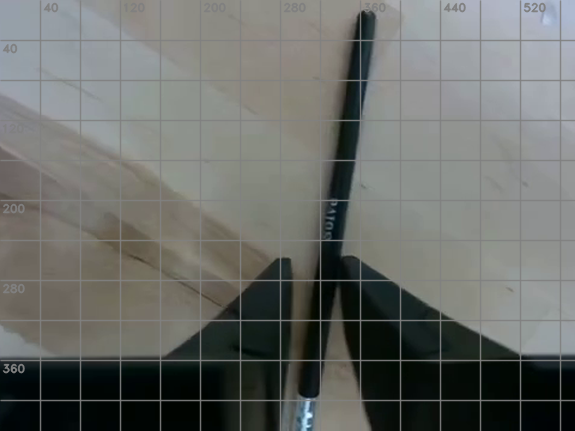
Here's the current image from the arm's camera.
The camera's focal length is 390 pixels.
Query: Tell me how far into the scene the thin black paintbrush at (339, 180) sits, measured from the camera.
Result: 10.4 cm.
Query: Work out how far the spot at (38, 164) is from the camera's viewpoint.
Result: 10.1 cm.
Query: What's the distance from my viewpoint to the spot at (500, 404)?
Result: 4.2 cm.
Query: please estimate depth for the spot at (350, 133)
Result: 10.3 cm.
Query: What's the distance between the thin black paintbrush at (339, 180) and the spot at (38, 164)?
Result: 7.9 cm.
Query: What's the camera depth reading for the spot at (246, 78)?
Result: 10.1 cm.
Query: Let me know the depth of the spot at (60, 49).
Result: 9.8 cm.
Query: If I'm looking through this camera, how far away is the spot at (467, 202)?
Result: 10.9 cm.
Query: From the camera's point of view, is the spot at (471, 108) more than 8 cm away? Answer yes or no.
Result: Yes.
